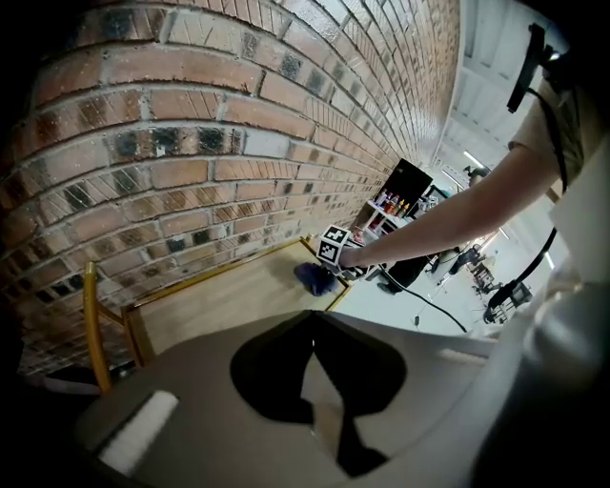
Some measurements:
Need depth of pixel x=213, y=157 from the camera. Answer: Roughly 220 mm
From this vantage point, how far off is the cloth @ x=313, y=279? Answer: Roughly 464 mm
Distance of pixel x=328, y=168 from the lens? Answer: Roughly 500 mm
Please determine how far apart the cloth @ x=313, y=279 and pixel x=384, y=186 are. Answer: Roughly 1229 mm
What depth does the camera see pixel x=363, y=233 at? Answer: Roughly 1324 mm
